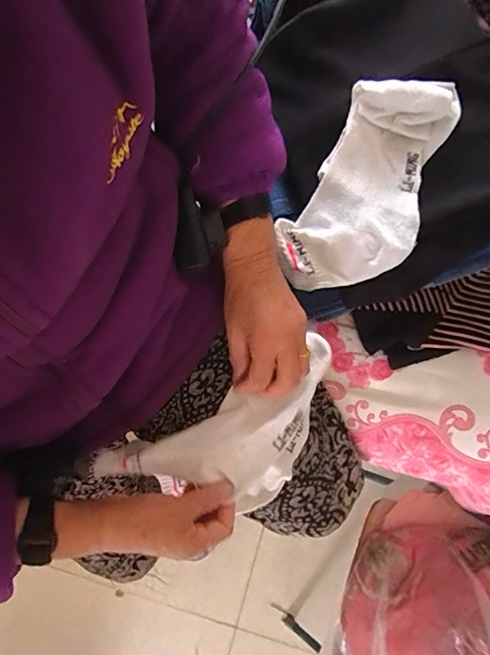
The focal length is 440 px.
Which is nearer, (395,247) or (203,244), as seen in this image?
(203,244)

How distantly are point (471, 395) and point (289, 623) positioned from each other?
0.851 meters

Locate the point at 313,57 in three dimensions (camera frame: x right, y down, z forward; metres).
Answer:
(0.074, -0.291, 0.482)

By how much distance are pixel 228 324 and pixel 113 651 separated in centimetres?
108.8

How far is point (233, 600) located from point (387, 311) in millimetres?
914

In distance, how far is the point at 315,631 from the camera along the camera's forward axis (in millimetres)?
1058

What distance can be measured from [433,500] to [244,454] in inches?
19.16

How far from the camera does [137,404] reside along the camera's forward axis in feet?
1.422

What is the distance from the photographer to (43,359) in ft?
1.002

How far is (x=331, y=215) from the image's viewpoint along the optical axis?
46.5cm

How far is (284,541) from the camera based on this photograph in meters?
1.127

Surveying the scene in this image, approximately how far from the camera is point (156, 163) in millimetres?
350

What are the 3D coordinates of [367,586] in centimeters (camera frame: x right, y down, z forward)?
(19.1, 40.5, 69.4)

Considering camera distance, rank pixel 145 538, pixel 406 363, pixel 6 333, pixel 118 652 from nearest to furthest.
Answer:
pixel 6 333, pixel 145 538, pixel 406 363, pixel 118 652

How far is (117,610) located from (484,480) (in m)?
0.963

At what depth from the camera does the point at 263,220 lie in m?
0.400

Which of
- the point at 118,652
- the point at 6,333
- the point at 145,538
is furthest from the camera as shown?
the point at 118,652

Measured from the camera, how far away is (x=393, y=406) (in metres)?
0.537

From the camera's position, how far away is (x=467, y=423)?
1.728 ft

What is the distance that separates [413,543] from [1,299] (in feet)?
2.339

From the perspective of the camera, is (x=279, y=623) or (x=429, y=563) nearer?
(x=429, y=563)

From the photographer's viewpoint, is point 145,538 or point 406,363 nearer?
point 145,538

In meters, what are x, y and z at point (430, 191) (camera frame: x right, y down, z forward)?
(0.192, -0.141, 0.467)
